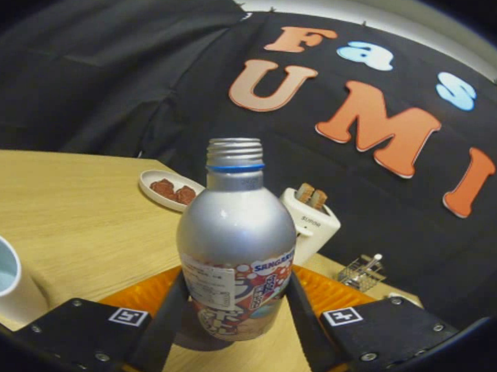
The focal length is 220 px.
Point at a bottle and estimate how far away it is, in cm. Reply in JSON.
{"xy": [236, 230], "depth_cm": 9.6}
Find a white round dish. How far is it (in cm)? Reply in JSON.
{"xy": [150, 176], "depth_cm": 55.7}
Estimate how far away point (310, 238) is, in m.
0.389
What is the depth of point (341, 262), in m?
0.657
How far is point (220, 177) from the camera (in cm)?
10.2
